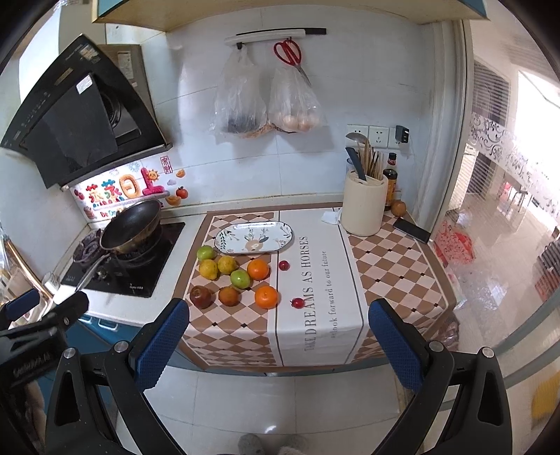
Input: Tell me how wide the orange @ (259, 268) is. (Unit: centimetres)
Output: 6.4 centimetres.
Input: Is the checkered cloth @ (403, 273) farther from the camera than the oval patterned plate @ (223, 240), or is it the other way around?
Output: The oval patterned plate.
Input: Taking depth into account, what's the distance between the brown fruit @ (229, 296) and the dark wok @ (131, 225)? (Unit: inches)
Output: 24.2 inches.
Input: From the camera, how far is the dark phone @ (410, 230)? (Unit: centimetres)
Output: 72.1 centimetres.
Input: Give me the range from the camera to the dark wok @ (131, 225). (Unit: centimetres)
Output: 80.0 centimetres.
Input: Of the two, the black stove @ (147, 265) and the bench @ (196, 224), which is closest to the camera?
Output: The black stove.
